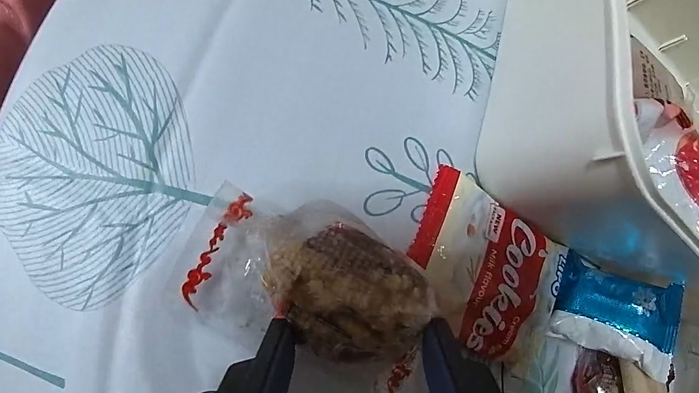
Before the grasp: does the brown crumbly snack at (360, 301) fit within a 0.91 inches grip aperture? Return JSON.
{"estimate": false}
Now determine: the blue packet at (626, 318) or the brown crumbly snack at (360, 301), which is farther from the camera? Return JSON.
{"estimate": "blue packet"}
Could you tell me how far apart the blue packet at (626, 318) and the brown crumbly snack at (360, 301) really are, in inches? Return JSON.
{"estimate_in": 5.2}
